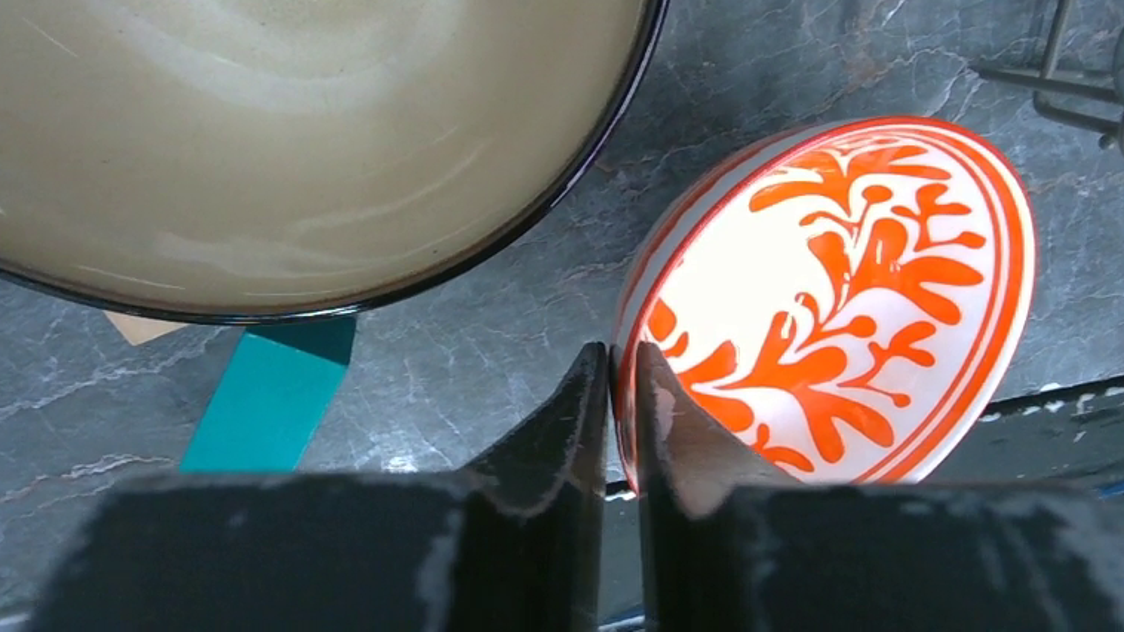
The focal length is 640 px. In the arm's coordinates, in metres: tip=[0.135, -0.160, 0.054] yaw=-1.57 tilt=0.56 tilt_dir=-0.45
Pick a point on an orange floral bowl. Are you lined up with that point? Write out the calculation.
Orange floral bowl: pixel (829, 287)
Where the gripper would land: (578, 284)
Error right in the image: about 0.071 m
Error up in the image: about 0.000 m
Image right, in the arm's axes = (cos(yaw), sin(yaw)) = (cos(-1.57), sin(-1.57)) = (0.001, -1.000)
Image up, in the arm's axes = (-sin(yaw), cos(yaw)) = (1.000, 0.001)
Move = error right * image right + error up * image up = 0.071 * (0.001, -1.000) + 0.000 * (1.000, 0.001) = (0.000, -0.071) m
Target = tip + move = (0.135, -0.160) + (0.000, -0.071) = (0.135, -0.231) m
Distance to move = sqrt(0.000^2 + (-0.071)^2) = 0.071 m
Lined up (within 0.02 m)? 0.071 >= 0.02, so no
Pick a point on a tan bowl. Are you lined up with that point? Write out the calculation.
Tan bowl: pixel (306, 98)
Where the gripper would land: (578, 284)
Error right in the image: about -0.062 m
Error up in the image: about 0.058 m
Image right, in the arm's axes = (cos(yaw), sin(yaw)) = (cos(-1.57), sin(-1.57)) = (0.001, -1.000)
Image up, in the arm's axes = (-sin(yaw), cos(yaw)) = (1.000, 0.001)
Move = error right * image right + error up * image up = -0.062 * (0.001, -1.000) + 0.058 * (1.000, 0.001) = (0.058, 0.062) m
Target = tip + move = (0.135, -0.160) + (0.058, 0.062) = (0.193, -0.098) m
Distance to move = sqrt(0.058^2 + 0.062^2) = 0.085 m
Lined up (within 0.02 m)? 0.085 >= 0.02, so no
